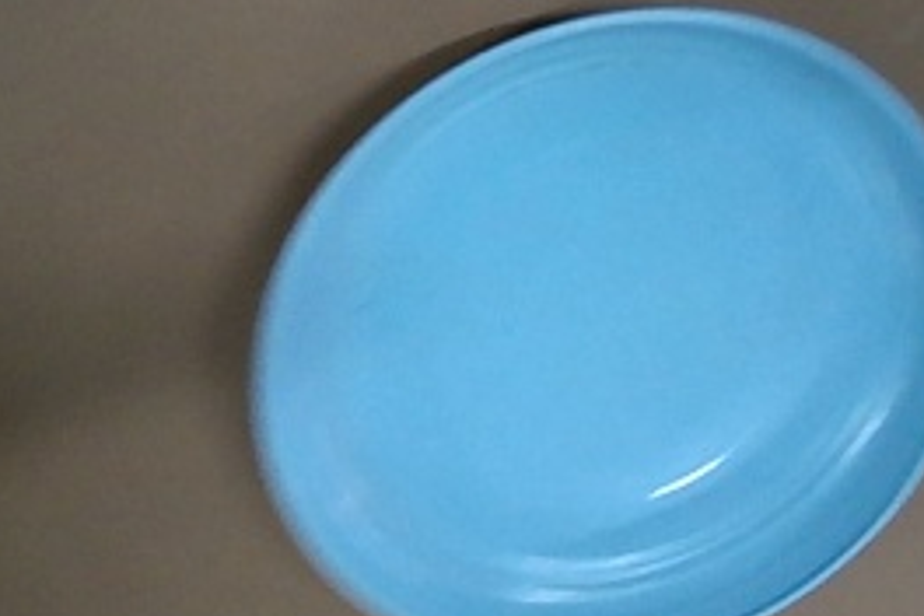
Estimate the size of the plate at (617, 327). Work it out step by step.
Real size ≈ 19.9 cm
Edge pixels: (353, 601), (878, 77)
Apparent size = √((878 − 353)² + (601 − 77)²) = 742 px
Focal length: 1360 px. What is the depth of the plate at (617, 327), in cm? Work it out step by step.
Distance from the camera = focal length × real size ÷ apparent size = 1360 × 19.9 ÷ 742 = 36.5 cm
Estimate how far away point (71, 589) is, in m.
0.383
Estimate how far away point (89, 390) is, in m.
0.360
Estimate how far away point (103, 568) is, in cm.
38.3
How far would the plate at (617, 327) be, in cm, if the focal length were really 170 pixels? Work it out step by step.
Distance from the camera = focal length × real size ÷ apparent size = 170 × 19.9 ÷ 742 = 4.6 cm
